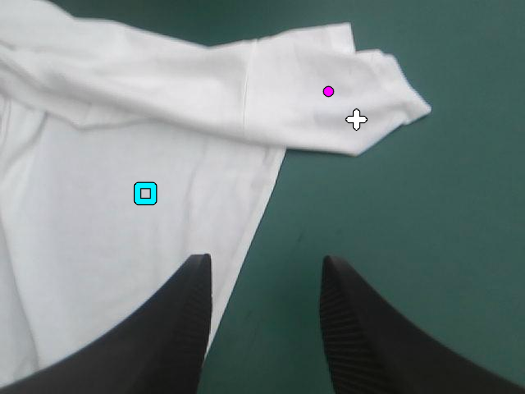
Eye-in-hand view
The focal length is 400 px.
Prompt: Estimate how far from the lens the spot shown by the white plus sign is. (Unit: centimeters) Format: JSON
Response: {"result_cm": 39.3}

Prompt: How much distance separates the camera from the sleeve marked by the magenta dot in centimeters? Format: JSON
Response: {"result_cm": 40.1}

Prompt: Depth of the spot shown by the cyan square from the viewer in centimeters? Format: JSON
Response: {"result_cm": 40.2}

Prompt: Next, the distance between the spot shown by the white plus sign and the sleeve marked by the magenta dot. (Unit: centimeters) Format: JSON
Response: {"result_cm": 4.0}

